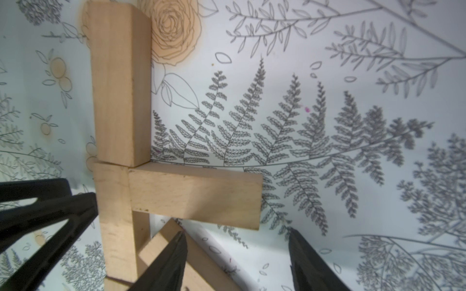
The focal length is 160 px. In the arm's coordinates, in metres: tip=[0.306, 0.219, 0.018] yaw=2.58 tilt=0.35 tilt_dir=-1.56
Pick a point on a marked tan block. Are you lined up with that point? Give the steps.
Marked tan block: pixel (120, 25)
Going straight down, the gripper lands at: (238, 230)
Offset right in the picture ≈ -0.056 m
Offset up in the picture ≈ 0.106 m
Picture right, in the arm's axes = (cos(yaw), sin(yaw)) = (cos(2.58), sin(2.58)) = (-0.846, 0.533)
Picture up, in the arm's axes = (-sin(yaw), cos(yaw)) = (-0.533, -0.846)
Move = offset right × picture right + offset up × picture up = -0.056 × (-0.846, 0.533) + 0.106 × (-0.533, -0.846) = (-0.009, -0.120) m
Goal = tip + move = (0.306, 0.219) + (-0.009, -0.120) = (0.297, 0.099) m
Length of the move = √((-0.009)² + (-0.120)²) = 0.120 m
Lined up (within 0.02 m)? 0.120 ≥ 0.02, so no
